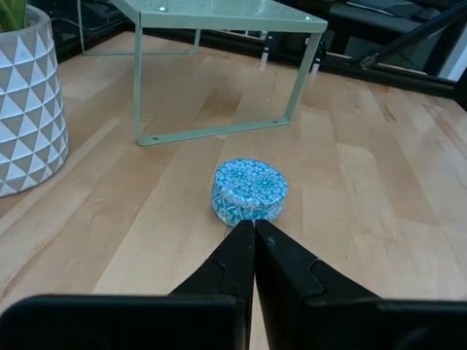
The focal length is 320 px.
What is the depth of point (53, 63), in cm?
24.8
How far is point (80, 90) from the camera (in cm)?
43.1
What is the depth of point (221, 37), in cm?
68.6
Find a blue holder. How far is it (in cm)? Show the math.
Pixel: (249, 192)
Edges: (212, 192), (287, 192)
Apparent size = 287 - 212 = 75 px
Real size ≈ 6.1 cm
Distance = focal length · real size / apparent size = 320 · 6.1 / 75 = 26.0 cm
